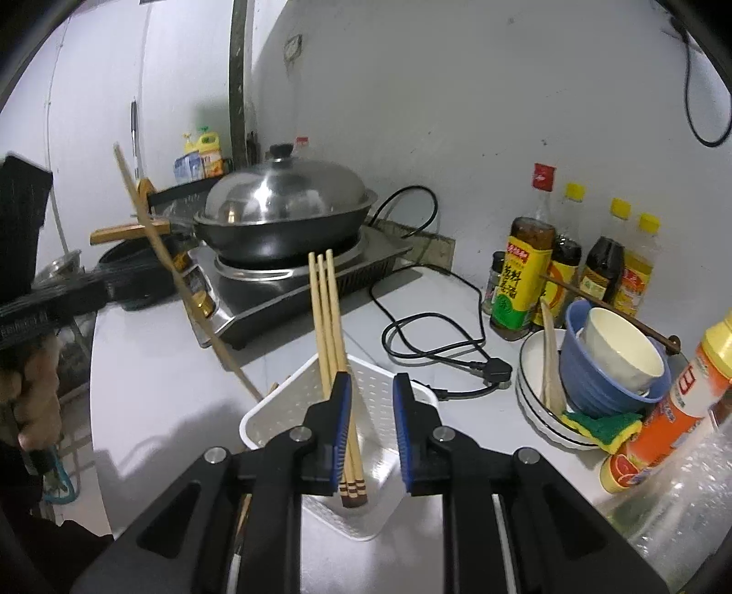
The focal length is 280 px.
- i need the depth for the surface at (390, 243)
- 50.4 cm, roughly.
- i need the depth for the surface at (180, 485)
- 4.8 cm, roughly.
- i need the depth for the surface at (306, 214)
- 36.1 cm, roughly.
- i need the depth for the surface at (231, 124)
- 82.3 cm, roughly.
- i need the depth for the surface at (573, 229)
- 32.2 cm, roughly.
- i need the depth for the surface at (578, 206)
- 30.2 cm, roughly.
